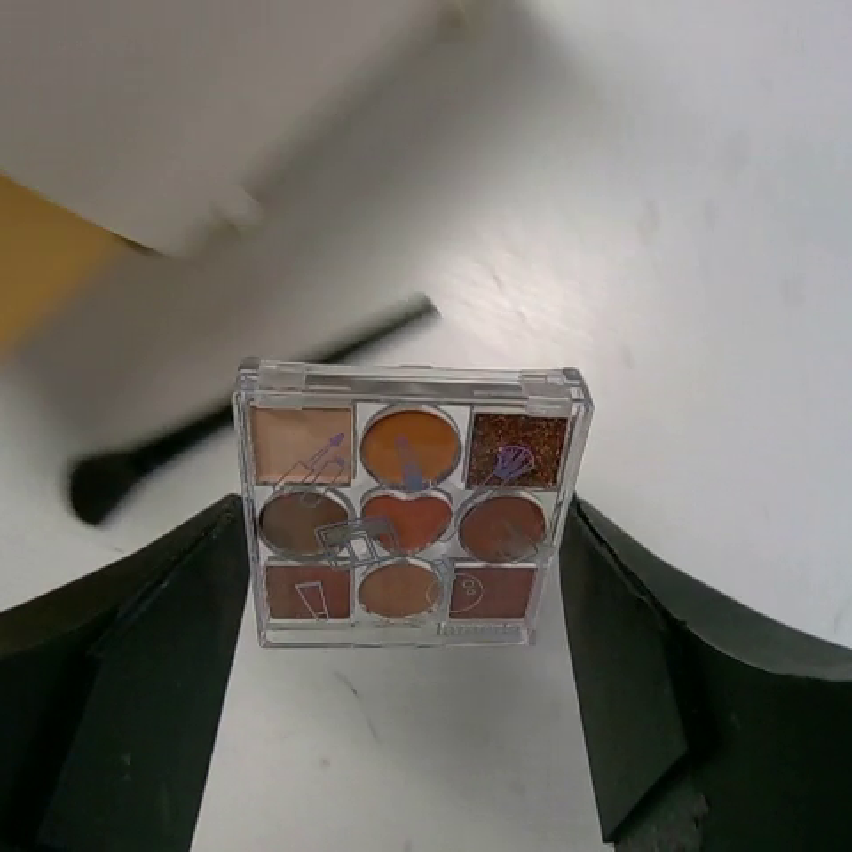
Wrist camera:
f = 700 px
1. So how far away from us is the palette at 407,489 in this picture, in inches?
5.7 in
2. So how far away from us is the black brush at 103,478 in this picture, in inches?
12.0 in
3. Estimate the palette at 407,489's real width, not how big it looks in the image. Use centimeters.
6.8 cm
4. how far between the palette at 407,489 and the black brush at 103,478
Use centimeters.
21.4 cm
